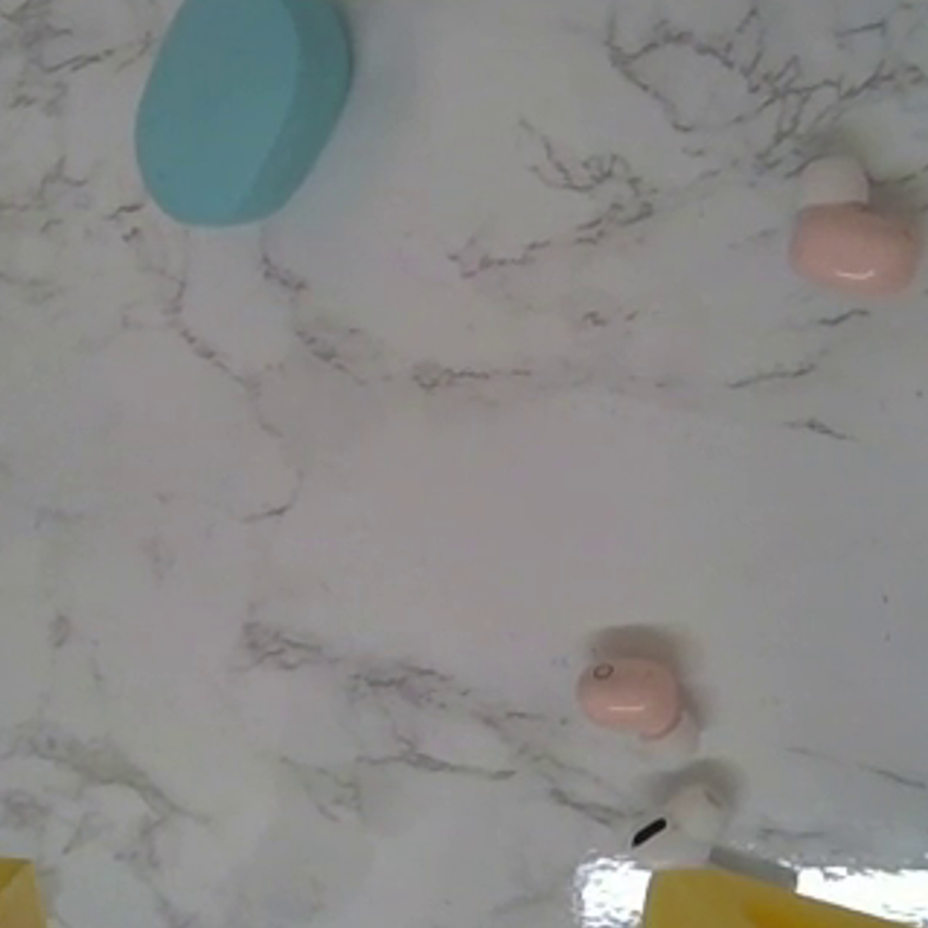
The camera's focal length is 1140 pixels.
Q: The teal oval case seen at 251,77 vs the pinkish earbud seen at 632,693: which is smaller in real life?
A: the pinkish earbud
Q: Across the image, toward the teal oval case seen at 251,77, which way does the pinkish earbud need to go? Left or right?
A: left
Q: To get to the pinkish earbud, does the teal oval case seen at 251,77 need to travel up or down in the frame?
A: down
